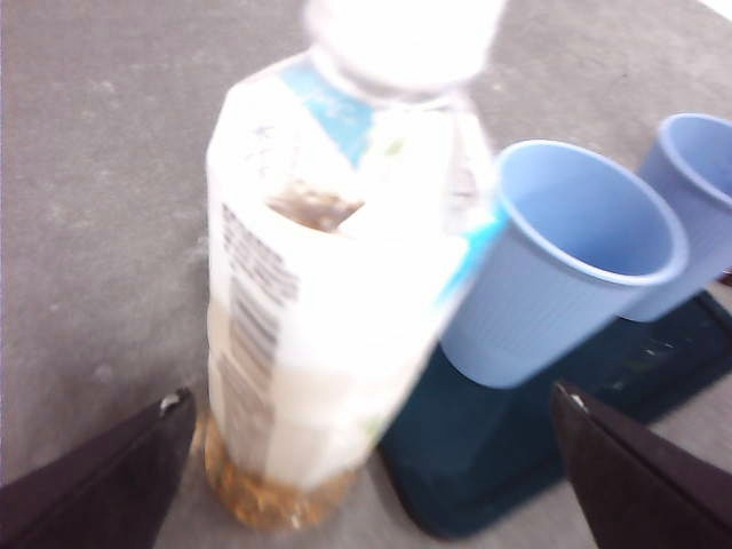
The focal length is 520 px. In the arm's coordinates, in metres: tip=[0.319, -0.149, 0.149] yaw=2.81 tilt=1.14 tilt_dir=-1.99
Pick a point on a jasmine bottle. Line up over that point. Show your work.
Jasmine bottle: at (333, 286)
Where the gripper would land: (378, 400)
Gap right in the image ≈ -0.015 m
Gap up in the image ≈ 0.000 m
Image right, in the arm's axes = (cos(yaw), sin(yaw)) = (cos(2.81), sin(2.81)) = (-0.946, 0.326)
Image up, in the arm's axes = (-sin(yaw), cos(yaw)) = (-0.326, -0.946)
Move = gap right × image right + gap up × image up = -0.015 × (-0.946, 0.326) + 0.000 × (-0.326, -0.946) = (0.014, -0.005) m
New position = tip + move = (0.319, -0.149) + (0.014, -0.005) = (0.333, -0.154) m
Length of the move = √(0.014² + (-0.005)²) = 0.015 m
Lined up before the move (within 0.02 m)? 0.015 < 0.02, so yes
